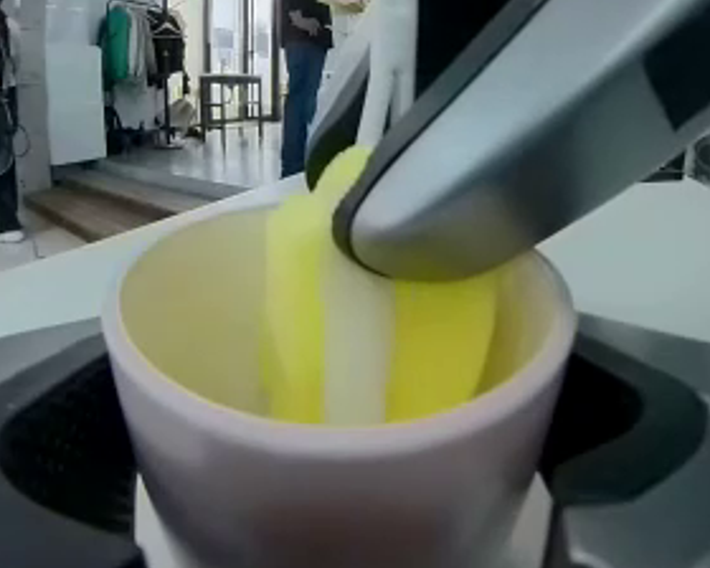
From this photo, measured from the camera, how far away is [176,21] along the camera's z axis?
9.811 ft

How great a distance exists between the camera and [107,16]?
8.278 feet

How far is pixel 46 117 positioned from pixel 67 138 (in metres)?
0.25

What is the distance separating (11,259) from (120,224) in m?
0.64

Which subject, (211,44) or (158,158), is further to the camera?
(211,44)

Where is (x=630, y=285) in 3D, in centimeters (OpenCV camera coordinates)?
(18.6, 1.3, 24.0)

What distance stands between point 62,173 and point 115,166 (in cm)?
48.8

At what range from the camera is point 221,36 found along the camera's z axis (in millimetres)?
4177

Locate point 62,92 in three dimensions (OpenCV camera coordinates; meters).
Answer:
(-2.453, -1.372, 2.376)

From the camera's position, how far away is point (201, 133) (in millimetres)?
3888

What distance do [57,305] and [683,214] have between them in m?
0.57

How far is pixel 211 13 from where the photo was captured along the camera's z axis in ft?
12.76

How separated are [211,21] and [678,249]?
17.644 feet

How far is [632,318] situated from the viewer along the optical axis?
0.21m

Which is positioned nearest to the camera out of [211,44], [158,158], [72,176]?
[72,176]

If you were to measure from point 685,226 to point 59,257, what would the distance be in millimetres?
572

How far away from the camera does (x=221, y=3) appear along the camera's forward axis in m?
3.97

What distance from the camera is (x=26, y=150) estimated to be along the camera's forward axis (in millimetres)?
2308

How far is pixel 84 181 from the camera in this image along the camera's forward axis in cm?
253.2

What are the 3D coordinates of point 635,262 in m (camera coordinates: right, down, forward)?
(0.216, -0.002, 0.269)

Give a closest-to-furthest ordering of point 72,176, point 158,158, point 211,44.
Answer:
point 72,176 < point 158,158 < point 211,44

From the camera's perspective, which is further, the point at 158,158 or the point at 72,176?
the point at 158,158
